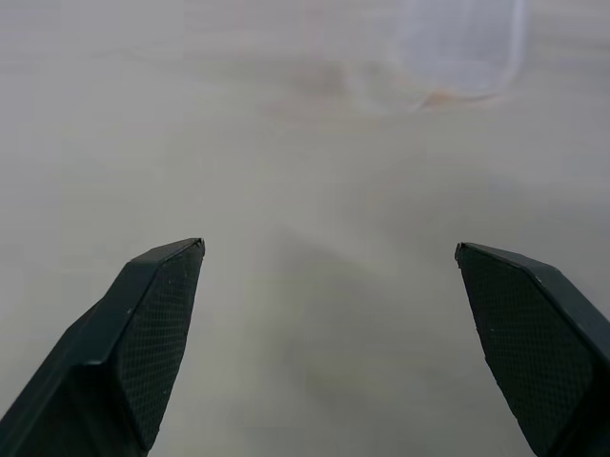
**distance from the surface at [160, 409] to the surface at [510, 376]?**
7.0 cm

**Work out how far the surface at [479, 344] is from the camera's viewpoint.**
8.5 cm

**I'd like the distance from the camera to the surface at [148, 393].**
6.6 cm

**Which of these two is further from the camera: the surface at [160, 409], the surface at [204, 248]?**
the surface at [204, 248]

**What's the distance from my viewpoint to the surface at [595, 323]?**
6.1 cm

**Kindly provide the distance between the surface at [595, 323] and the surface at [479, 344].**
2.8 cm

